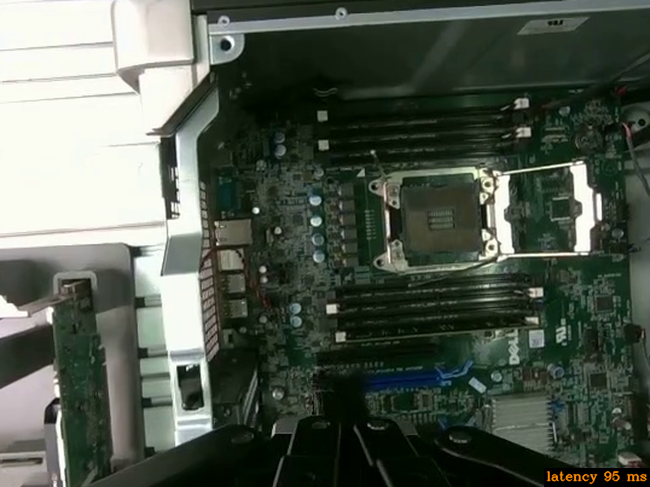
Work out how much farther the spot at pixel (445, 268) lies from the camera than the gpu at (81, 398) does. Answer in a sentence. The depth gap between the gpu at (81, 398) and the farther spot at pixel (445, 268) is 2.2 in.
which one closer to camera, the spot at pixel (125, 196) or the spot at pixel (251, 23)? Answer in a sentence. Looking at the spot at pixel (125, 196) and the spot at pixel (251, 23), the camera sits closer to the spot at pixel (251, 23).
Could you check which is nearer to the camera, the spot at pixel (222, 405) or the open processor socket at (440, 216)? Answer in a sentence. Of the spot at pixel (222, 405) and the open processor socket at (440, 216), the shallower in depth is the spot at pixel (222, 405).
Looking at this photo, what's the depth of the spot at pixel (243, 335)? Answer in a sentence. From where the picture was taken, the spot at pixel (243, 335) is about 13.6 in away.
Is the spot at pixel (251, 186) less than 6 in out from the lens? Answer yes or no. No.
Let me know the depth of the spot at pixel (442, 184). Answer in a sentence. The spot at pixel (442, 184) is at a depth of 14.0 in.
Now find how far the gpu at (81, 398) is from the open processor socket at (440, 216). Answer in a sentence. The direct distance between the open processor socket at (440, 216) and the gpu at (81, 398) works out to 10.9 in.
